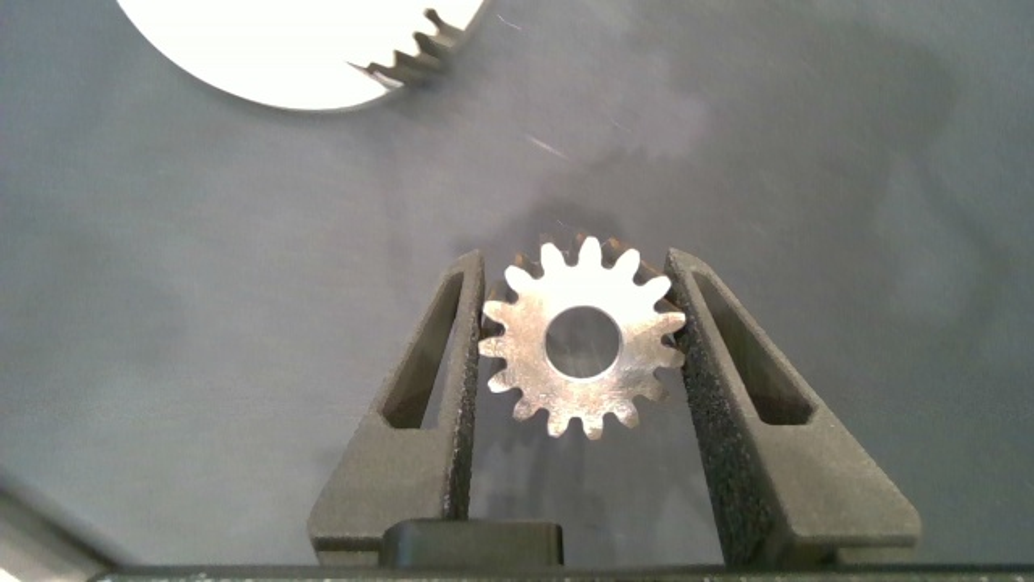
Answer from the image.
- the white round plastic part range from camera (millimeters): 184
